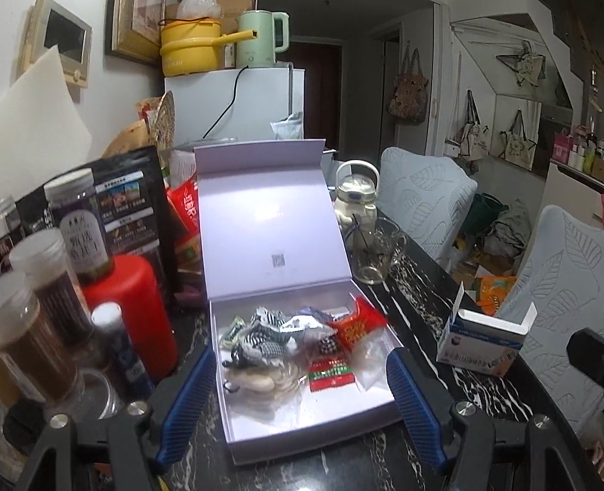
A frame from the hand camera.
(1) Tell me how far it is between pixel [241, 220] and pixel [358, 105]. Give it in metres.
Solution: 3.42
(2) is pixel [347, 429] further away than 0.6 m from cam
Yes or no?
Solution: No
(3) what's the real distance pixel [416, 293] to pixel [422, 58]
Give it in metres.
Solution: 2.13
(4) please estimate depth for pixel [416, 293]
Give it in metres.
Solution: 0.52
